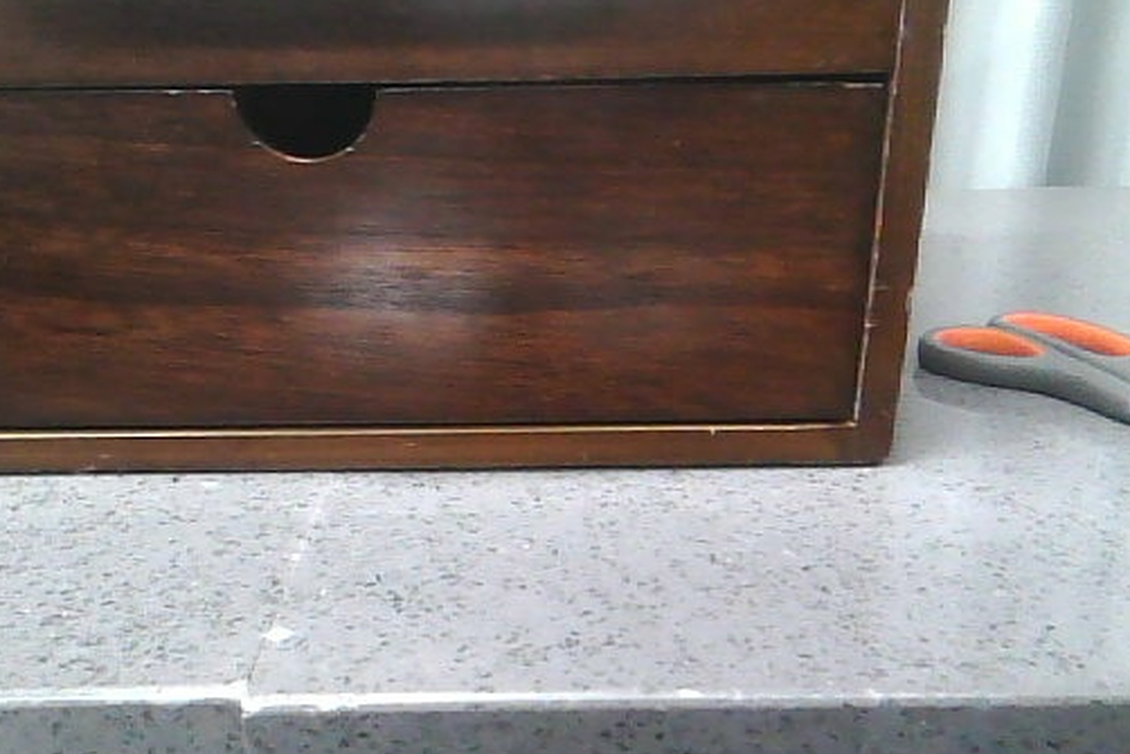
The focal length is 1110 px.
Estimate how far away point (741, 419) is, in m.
0.342
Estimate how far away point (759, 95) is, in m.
0.307
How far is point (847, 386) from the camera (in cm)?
33.7
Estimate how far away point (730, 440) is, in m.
0.342
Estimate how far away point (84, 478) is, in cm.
34.6
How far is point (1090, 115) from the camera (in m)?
0.860
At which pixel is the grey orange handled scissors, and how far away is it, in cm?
(1005, 349), 43.7 cm
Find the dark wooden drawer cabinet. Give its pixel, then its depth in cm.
(676, 217), 31.8 cm
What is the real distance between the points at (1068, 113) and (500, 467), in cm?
74.8
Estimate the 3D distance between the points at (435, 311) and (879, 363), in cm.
13.4
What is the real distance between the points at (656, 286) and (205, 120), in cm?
13.6
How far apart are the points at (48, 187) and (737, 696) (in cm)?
23.8
